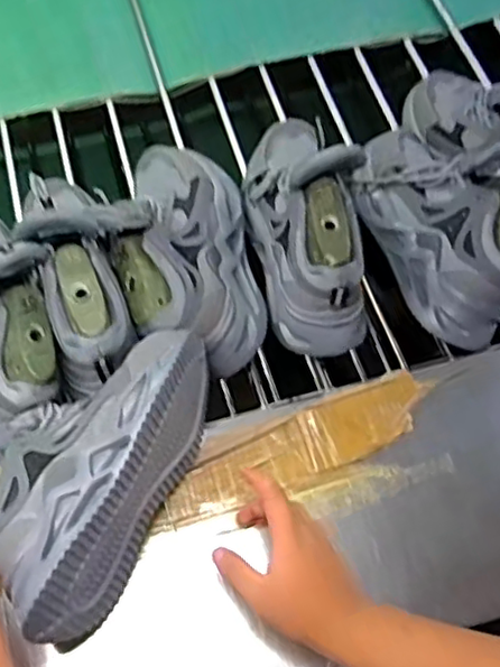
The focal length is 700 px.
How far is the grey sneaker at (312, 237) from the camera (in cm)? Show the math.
Edges: (303, 119), (309, 357)
True size across the view: about 24.7 cm
Size in the image = sqrt((309 - 303)^2 + (357 - 119)^2) = 238 px
Distance from the camera = focal length * true size / size in the image = 700 * 24.7 / 238 = 72.6 cm
